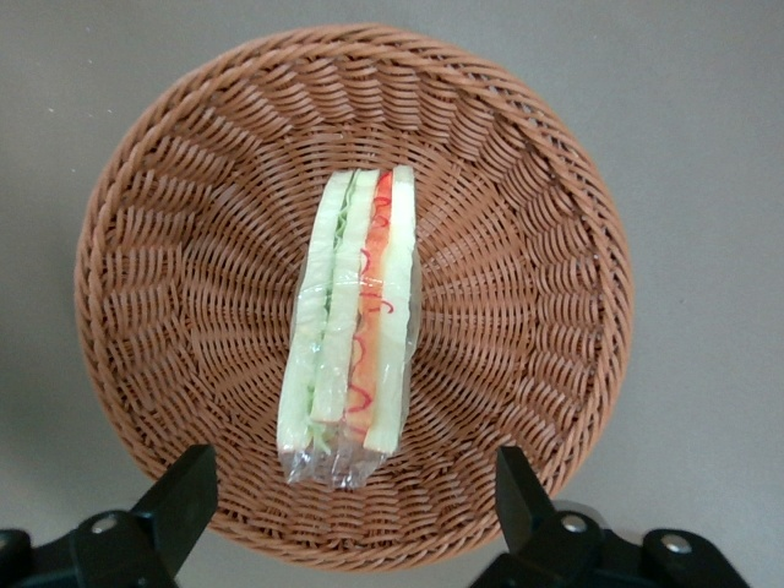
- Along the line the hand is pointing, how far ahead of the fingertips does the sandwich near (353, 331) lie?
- Approximately 3.9 cm.
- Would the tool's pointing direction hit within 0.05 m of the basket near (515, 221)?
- no
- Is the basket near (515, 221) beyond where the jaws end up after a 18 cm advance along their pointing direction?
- no
